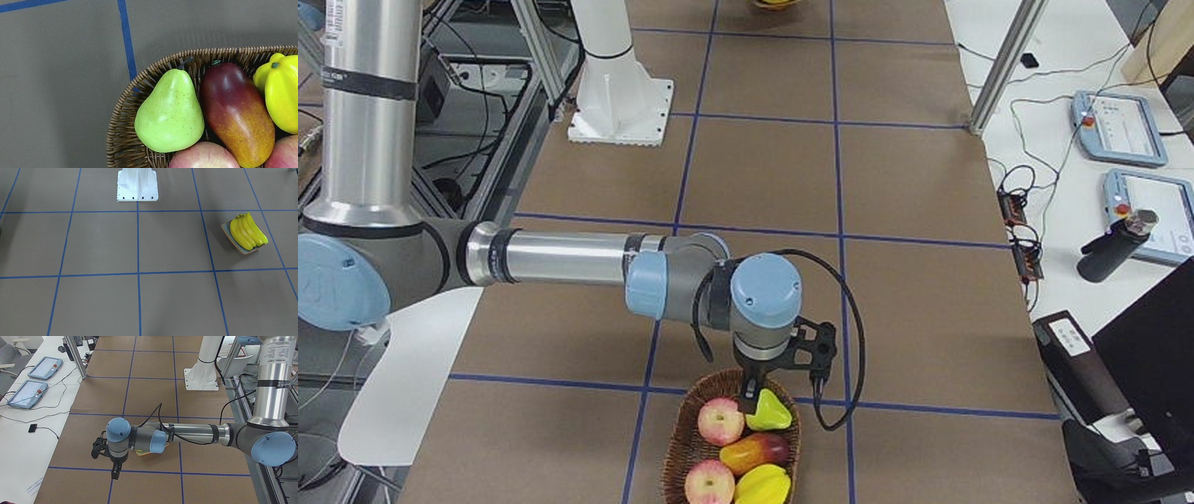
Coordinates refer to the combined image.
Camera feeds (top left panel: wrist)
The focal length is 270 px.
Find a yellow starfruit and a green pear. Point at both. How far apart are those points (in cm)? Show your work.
Yellow starfruit: at (294, 92), depth ≈ 25.8 cm
Green pear: at (170, 112), depth ≈ 28.0 cm
Gap in the image plane ≈ 11.9 cm
Depth gap = 28.0 - 25.8 = 2.2 cm
Straight-line distance = sqrt(gap in the image plane^2 + depth gap^2) = sqrt(11.9^2 + 2.2^2) = 12.1 cm
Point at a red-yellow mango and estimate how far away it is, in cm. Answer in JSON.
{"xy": [238, 113], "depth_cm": 27.7}
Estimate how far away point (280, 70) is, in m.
0.268
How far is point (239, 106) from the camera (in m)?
0.277
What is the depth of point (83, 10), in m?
0.352
